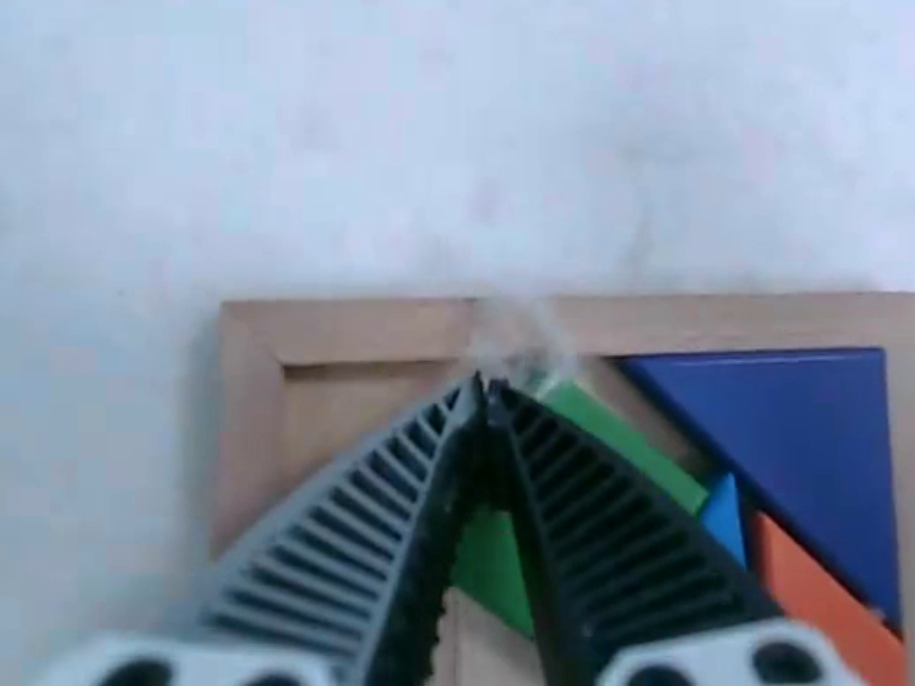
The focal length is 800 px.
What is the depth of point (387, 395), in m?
0.12
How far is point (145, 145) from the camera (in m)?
0.12
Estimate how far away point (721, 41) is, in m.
0.13
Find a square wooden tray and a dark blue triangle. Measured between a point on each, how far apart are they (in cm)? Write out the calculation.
Square wooden tray: pixel (583, 320), depth ~ 12.1 cm
Dark blue triangle: pixel (786, 430), depth ~ 12.5 cm
Difference across the image ~ 3.6 cm
Depth difference = 12.5 - 12.1 = 0.4 cm
Distance = sqrt(difference across the image**2 + depth difference**2) = sqrt(3.6**2 + 0.4**2) = 3.6 cm
